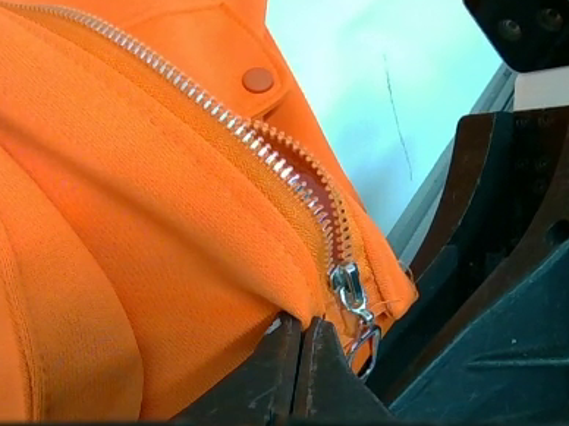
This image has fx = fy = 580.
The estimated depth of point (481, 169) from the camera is 199 millimetres.
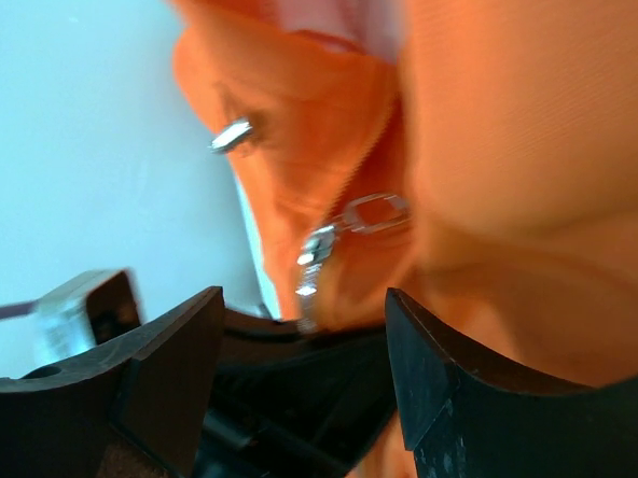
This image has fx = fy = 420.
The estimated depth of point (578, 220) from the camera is 85 millimetres.
